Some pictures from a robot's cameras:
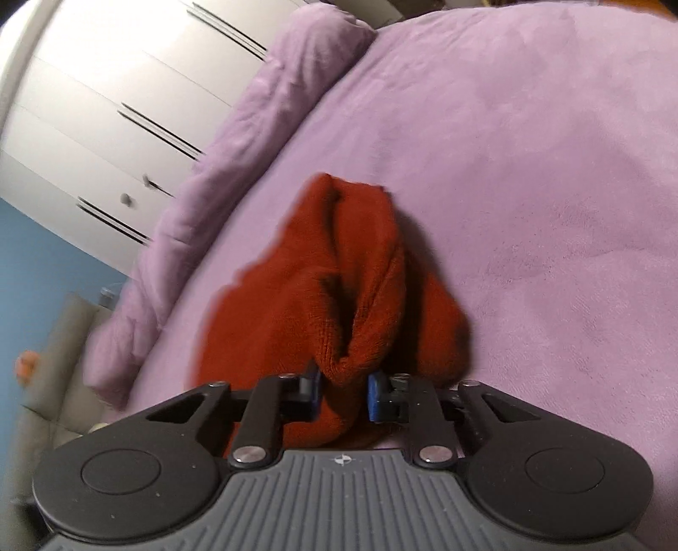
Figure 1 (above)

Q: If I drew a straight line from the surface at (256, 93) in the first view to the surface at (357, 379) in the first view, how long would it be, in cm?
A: About 84.1 cm.
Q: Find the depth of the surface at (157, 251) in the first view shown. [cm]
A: It's roughly 80.3 cm from the lens.
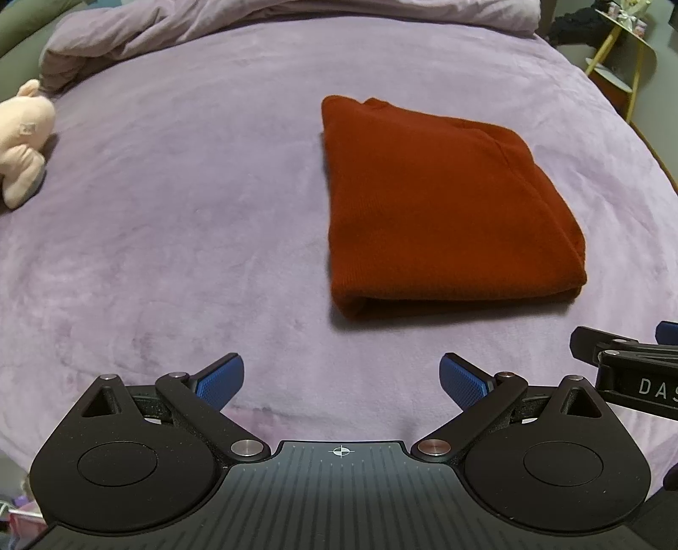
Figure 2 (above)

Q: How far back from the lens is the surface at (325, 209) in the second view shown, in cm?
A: I'd say 29.9 cm.
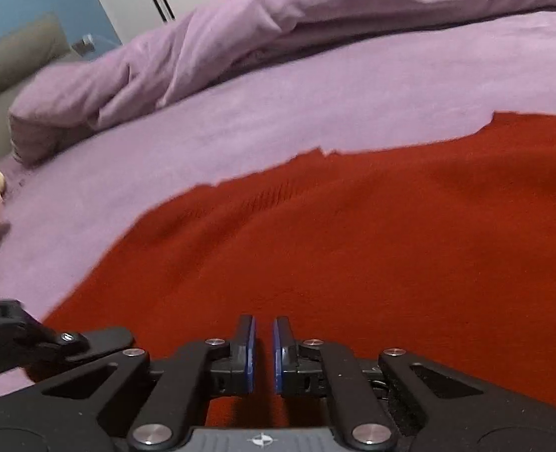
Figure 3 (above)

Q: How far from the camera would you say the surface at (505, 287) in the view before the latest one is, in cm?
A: Somewhere near 21.9 cm.
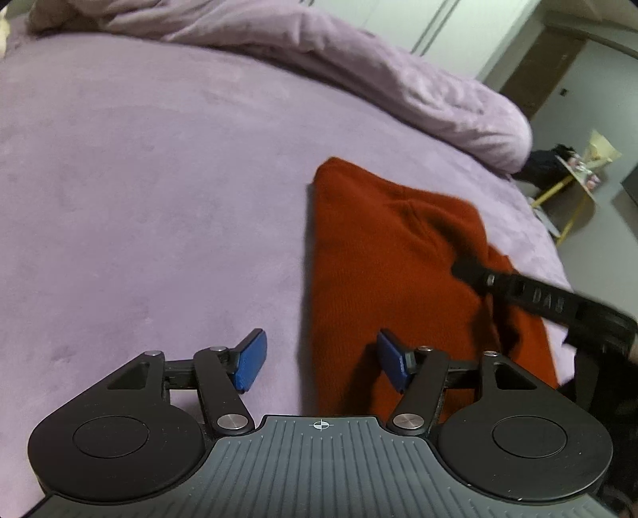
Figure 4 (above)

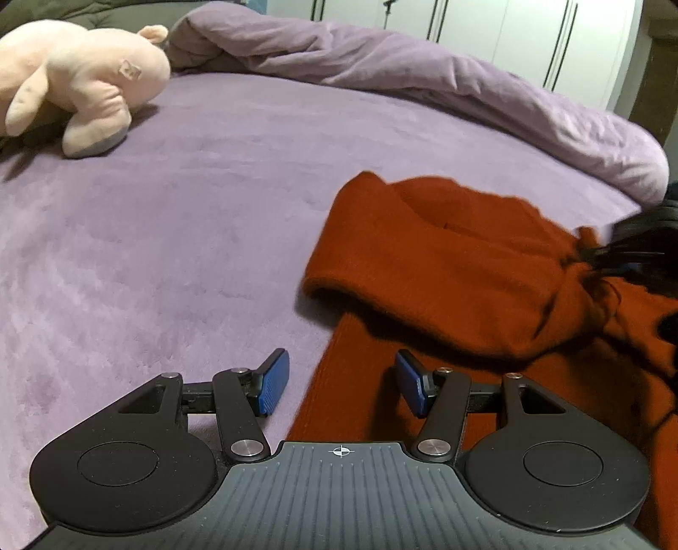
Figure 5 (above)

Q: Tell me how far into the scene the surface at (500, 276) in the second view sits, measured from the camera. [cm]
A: The surface at (500, 276) in the second view sits about 21.9 cm away.
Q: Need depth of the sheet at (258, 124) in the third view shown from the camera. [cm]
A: Roughly 46.9 cm.
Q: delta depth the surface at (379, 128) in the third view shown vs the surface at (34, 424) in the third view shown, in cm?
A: About 29.4 cm further away.
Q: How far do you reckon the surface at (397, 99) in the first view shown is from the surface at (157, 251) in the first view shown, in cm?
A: Just about 77.9 cm.
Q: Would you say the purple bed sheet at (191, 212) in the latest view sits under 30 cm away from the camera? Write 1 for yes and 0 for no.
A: 1
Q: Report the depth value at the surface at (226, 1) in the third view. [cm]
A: It's roughly 72.1 cm from the lens.
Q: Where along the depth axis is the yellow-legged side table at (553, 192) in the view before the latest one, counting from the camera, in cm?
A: It's about 159.1 cm away.
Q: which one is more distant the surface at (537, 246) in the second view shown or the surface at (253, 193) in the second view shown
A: the surface at (253, 193) in the second view shown
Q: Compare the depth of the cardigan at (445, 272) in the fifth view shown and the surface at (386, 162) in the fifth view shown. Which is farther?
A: The more distant is the surface at (386, 162) in the fifth view shown.
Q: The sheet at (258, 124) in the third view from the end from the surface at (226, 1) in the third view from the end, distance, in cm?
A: Straight line: 45.9 cm.
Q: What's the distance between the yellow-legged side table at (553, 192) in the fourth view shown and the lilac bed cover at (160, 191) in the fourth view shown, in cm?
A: roughly 228.3 cm
